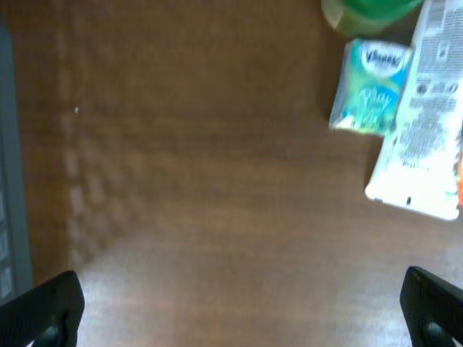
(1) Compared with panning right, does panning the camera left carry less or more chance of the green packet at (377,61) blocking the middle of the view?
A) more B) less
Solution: B)
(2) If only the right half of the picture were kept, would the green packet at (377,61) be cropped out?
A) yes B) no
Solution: B)
